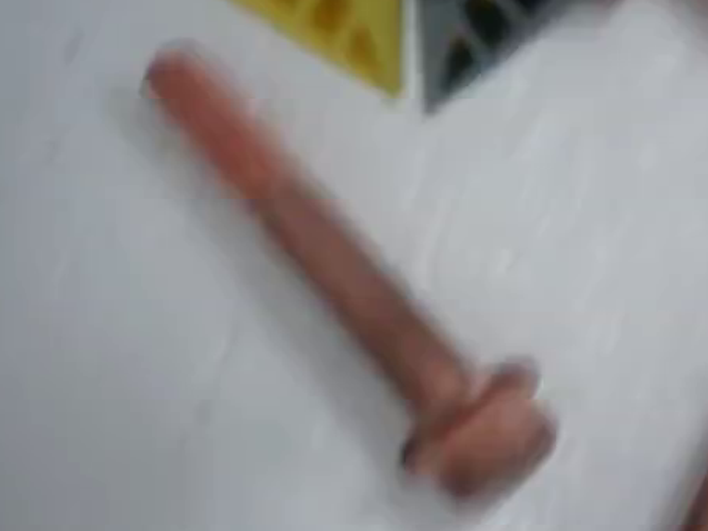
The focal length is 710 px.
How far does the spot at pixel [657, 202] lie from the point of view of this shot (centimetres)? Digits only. 20.6
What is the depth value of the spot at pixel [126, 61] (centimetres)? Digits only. 21.7
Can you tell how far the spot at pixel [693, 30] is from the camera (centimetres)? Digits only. 20.7
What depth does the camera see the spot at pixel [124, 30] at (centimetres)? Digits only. 21.8
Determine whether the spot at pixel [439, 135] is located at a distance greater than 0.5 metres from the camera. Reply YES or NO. NO
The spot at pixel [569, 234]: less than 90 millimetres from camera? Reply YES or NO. NO
